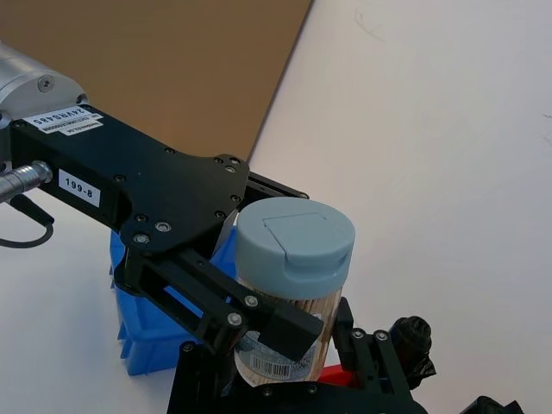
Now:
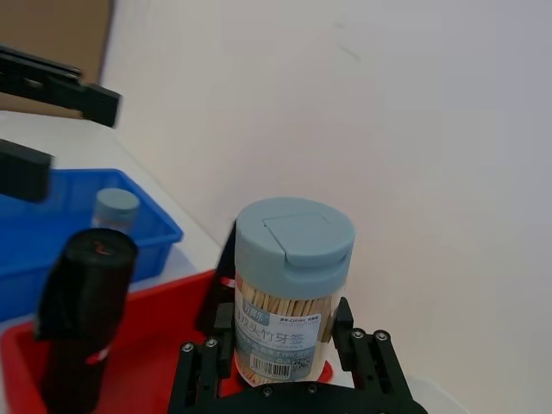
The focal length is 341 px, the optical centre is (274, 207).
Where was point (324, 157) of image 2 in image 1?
[504, 258]
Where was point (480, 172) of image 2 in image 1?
out of view
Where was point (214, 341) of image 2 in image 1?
on the gripper
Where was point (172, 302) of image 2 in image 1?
hidden
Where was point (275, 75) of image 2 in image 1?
[450, 157]
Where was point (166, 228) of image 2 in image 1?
hidden
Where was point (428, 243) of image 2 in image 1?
out of view
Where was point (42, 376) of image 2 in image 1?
out of view
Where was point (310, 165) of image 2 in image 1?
[483, 263]
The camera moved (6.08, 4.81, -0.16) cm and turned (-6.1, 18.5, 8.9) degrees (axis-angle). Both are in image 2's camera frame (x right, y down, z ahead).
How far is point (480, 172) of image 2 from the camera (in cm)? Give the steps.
Match in image 1: out of view, so can't triangulate
Estimated depth ≈ 33.7 cm
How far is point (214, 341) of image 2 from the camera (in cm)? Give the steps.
Match in image 1: it moves with the camera, so can't triangulate
Estimated depth ≈ 14.2 cm
